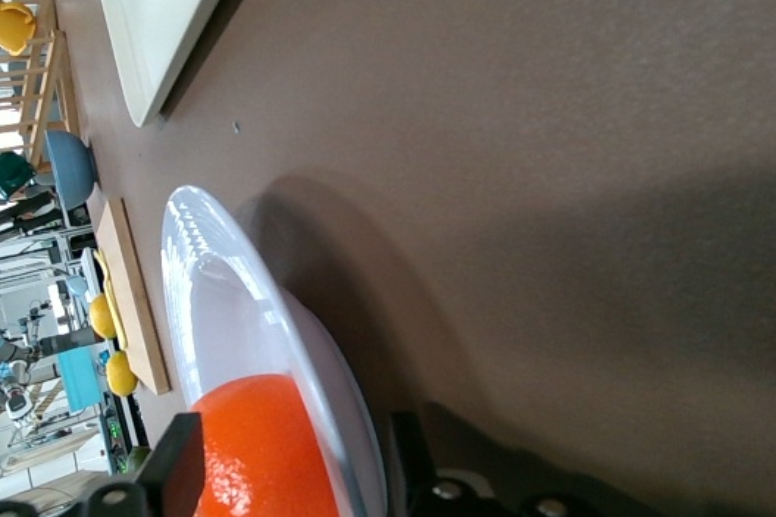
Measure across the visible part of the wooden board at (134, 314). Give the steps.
Actual size ≈ 24.2 cm
Endpoints: (106, 207), (155, 392)
Size in pixels = √((155 - 106)² + (392 - 207)²) = 191 px
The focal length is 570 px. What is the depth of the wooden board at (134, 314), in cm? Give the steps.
Depth = focal length · actual size / size in pixels = 570 · 24.2 / 191 = 72.2 cm
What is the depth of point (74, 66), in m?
0.859
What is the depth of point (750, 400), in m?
0.084
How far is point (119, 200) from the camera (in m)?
0.688
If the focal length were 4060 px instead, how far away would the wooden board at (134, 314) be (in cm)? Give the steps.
Depth = focal length · actual size / size in pixels = 4060 · 24.2 / 191 = 514.4 cm
